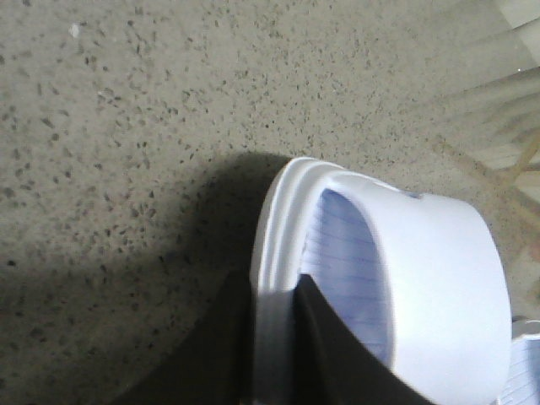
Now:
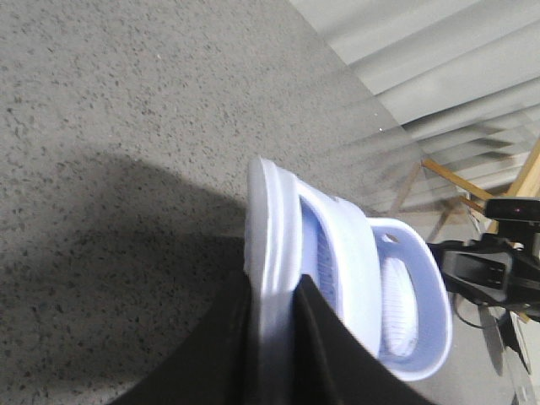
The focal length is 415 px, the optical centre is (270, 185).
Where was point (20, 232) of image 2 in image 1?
[148, 167]
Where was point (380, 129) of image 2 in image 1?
[519, 69]
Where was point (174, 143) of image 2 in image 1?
[303, 73]
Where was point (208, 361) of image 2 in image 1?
on the gripper
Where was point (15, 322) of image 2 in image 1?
[145, 271]
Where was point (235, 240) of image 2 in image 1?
hidden
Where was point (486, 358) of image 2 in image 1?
out of view
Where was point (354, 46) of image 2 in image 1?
out of view
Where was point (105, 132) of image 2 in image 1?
[232, 54]
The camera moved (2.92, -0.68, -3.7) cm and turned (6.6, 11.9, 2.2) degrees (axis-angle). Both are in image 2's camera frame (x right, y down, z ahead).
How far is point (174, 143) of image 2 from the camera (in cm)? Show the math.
Match in image 1: (303, 73)
Lens distortion: small
Without the rotation = (303, 73) rotated by (-6.6, -11.9, -2.2) degrees = (213, 123)
Parallax in x = 213 - 174 = 39 px
Pixels from centre = 213 - 270 = -57 px
Depth = (focal length * move right - pixels from centre * move ahead) / parallax = (415 * 2.92 - (-57) * (-3.7)) / 39 = (1211.8 - 210.9) / 39 = 1000.9 / 39 = 25.7 cm
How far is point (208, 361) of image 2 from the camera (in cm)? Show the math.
Match in image 1: it moves with the camera, so can't triangulate
Depth ≈ 7.2 cm
